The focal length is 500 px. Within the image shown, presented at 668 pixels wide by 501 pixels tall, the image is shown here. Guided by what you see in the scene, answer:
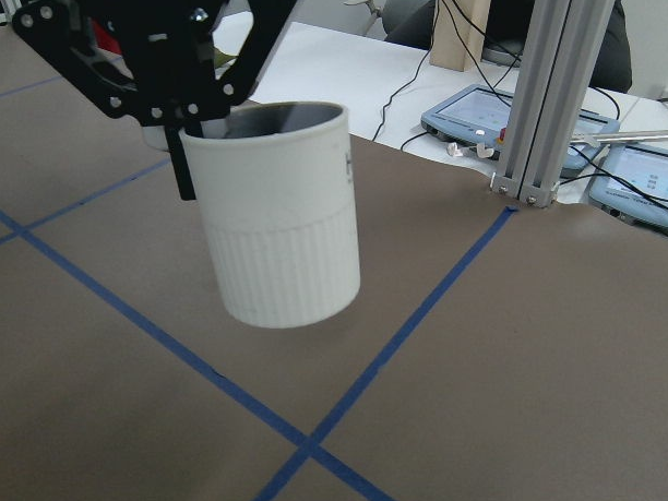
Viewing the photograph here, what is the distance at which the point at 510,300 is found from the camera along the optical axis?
1.485ft

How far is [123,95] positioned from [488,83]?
101.1cm

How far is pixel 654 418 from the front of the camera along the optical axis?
359 millimetres

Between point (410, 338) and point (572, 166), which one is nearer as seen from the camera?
point (410, 338)

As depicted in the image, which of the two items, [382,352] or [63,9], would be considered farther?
[382,352]

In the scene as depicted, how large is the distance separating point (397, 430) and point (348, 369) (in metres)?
0.062

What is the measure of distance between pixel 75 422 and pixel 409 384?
0.795ft

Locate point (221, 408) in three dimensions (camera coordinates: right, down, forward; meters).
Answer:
(-0.082, 0.115, 0.365)

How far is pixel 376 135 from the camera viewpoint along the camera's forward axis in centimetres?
93.9

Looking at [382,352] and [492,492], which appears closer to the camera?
[492,492]

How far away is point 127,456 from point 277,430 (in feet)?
0.331

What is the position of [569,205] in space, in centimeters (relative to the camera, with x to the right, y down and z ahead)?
(26.1, -5.0, 56.0)

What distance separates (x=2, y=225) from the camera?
1.788 feet

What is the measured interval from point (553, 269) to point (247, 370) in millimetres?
303

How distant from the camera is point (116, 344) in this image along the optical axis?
413 mm

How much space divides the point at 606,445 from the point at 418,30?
1.267 meters

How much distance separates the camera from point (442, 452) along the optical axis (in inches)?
13.37

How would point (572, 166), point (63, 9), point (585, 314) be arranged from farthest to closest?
point (572, 166)
point (585, 314)
point (63, 9)

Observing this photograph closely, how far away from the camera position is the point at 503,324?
429 mm

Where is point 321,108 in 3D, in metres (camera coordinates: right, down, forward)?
(-0.007, -0.079, 0.280)

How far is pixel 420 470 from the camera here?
329 mm

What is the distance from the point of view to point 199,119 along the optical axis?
0.256 meters

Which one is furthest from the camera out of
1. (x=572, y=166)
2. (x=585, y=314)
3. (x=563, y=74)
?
(x=572, y=166)
